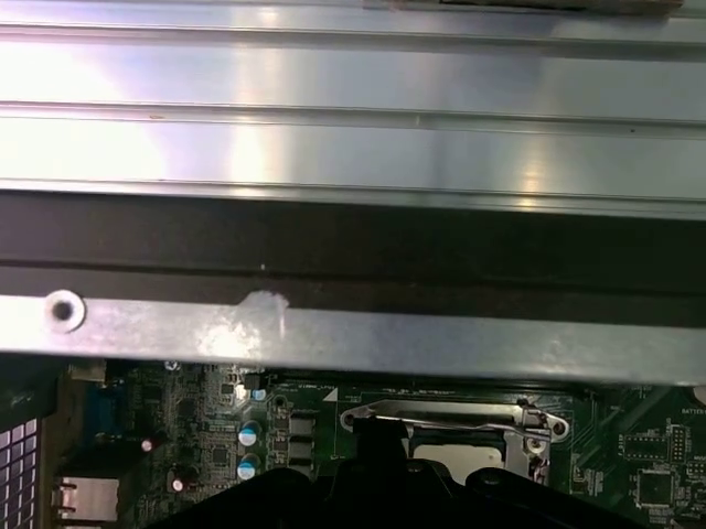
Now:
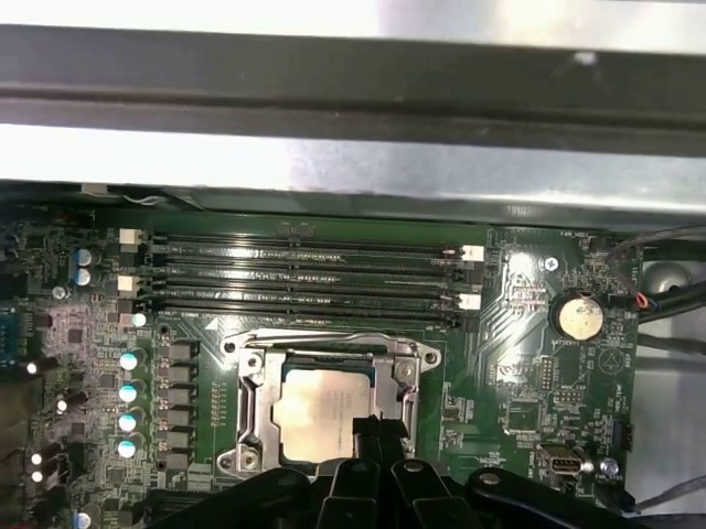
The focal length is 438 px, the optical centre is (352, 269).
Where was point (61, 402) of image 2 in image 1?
[174, 481]
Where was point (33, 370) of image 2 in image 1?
[148, 449]
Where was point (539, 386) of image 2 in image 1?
[671, 457]
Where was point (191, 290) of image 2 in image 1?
hidden
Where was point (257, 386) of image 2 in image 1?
hidden
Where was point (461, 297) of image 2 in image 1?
hidden
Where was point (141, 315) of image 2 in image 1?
[262, 391]
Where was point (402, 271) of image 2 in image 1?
hidden
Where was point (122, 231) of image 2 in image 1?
hidden
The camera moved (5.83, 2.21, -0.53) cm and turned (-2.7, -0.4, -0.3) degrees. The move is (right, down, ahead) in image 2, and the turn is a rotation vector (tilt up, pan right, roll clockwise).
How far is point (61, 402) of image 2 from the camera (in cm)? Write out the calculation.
Match in image 1: (174, 481)
Lens distortion: small
Corrected for the turn = (174, 481) rotated by (2.7, 0.4, 0.3) degrees = (180, 455)
Shift in x = 180 - 61 = 119 px
Pixels from centre = 180 - 352 = -172 px
Depth = (focal length * move right - pixels from centre * move ahead) / shift = (438 * 5.83 - (-172) * (-0.53)) / 119 = (2553.54 - 91.16) / 119 = 2462.38 / 119 = 20.7 cm
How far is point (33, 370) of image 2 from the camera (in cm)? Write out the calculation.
Match in image 1: (148, 449)
Lens distortion: small
Corrected for the turn = (148, 449) rotated by (2.7, 0.4, 0.3) degrees = (154, 424)
Shift in x = 154 - 33 = 121 px
Pixels from centre = 154 - 352 = -198 px
Depth = (focal length * move right - pixels from centre * move ahead) / shift = (438 * 5.83 - (-198) * (-0.53)) / 121 = (2553.54 - 104.94) / 121 = 2448.6 / 121 = 20.2 cm
